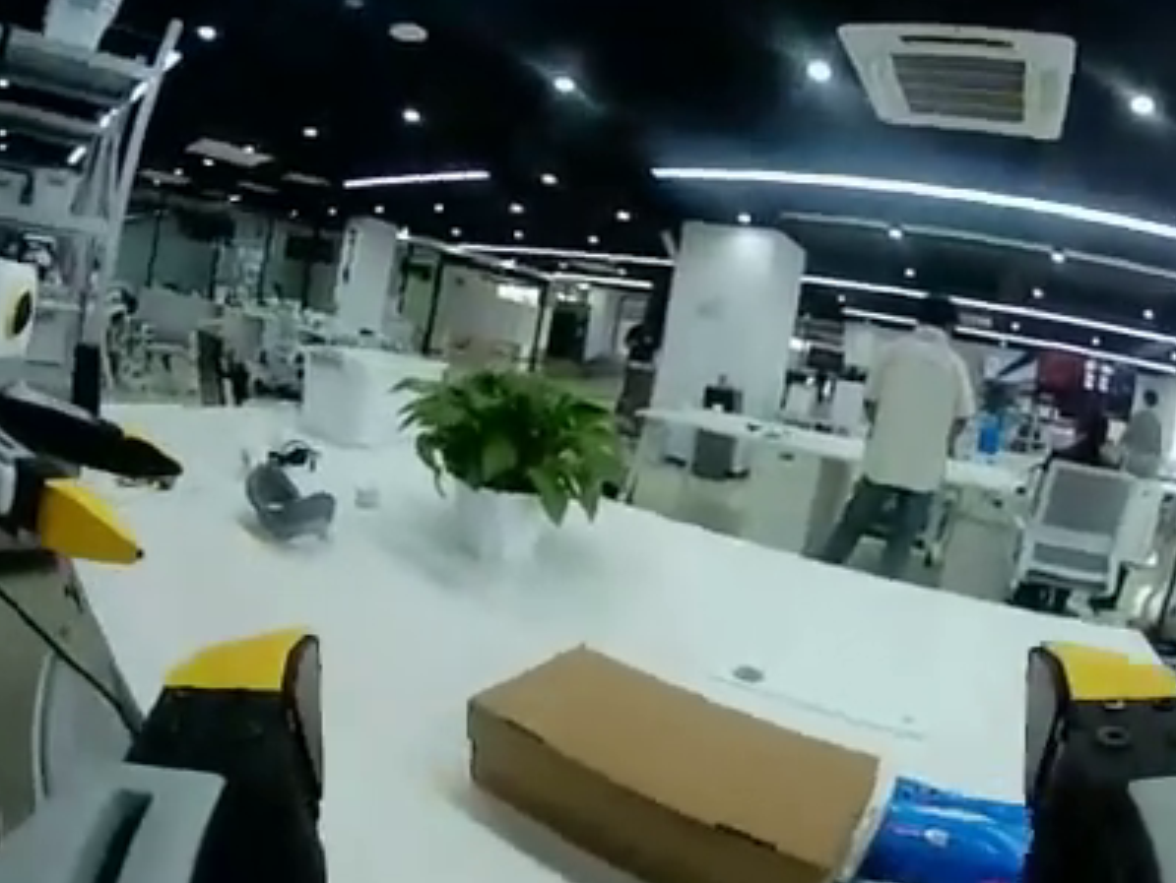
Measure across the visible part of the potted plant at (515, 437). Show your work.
Physical size ≈ 26.0 cm
Edges: (484, 372), (558, 523)
Size in the image = √((558 - 484)² + (523 - 372)²) = 168 px
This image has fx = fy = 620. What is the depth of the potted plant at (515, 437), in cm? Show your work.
Distance = focal length · physical size / size in the image = 620 · 26.0 / 168 = 96.0 cm
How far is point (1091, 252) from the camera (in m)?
4.523
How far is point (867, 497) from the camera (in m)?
2.906
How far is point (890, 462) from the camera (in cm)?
278.3
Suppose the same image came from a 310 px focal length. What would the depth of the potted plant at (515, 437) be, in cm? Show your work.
Distance = focal length · physical size / size in the image = 310 · 26.0 / 168 = 48.0 cm
